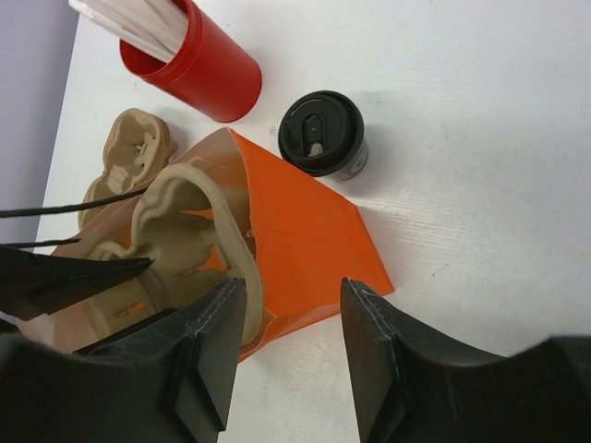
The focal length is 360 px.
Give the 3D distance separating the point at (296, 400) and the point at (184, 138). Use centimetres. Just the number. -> 40.8
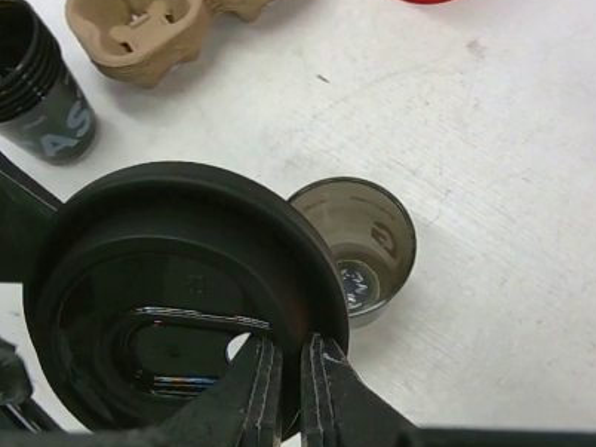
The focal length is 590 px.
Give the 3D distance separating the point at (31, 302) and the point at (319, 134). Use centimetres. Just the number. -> 35.7
